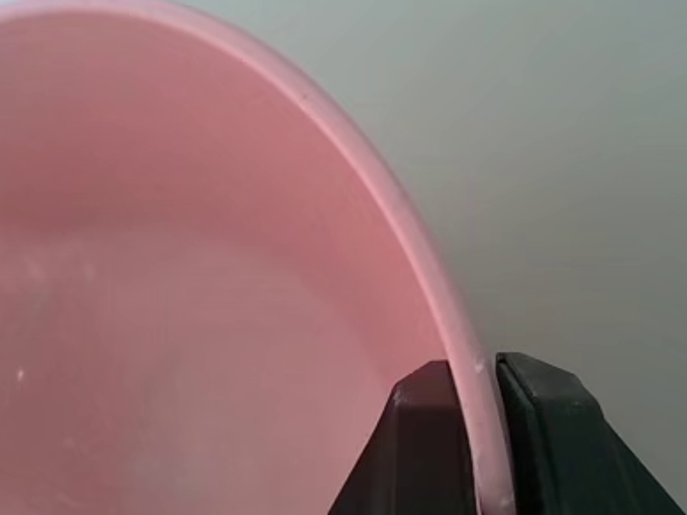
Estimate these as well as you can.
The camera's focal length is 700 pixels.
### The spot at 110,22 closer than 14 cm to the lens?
yes

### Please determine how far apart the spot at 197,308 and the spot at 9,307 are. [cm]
4.1

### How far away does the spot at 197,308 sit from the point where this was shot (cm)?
13.4

